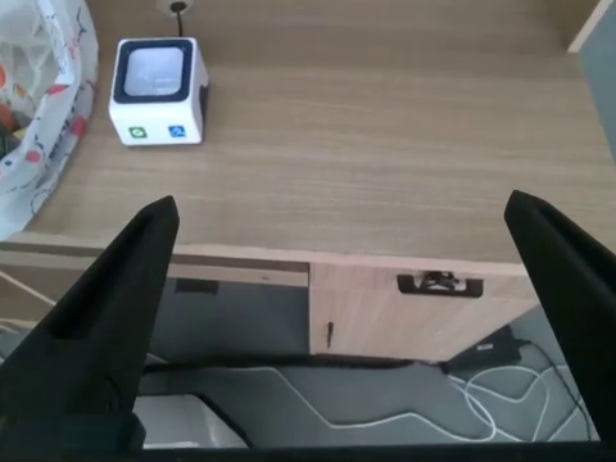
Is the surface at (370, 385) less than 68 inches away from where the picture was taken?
yes
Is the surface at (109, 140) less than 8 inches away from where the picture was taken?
no
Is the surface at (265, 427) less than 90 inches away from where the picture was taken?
yes
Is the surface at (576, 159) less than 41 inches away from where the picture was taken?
yes
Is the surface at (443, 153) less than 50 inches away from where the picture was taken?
yes
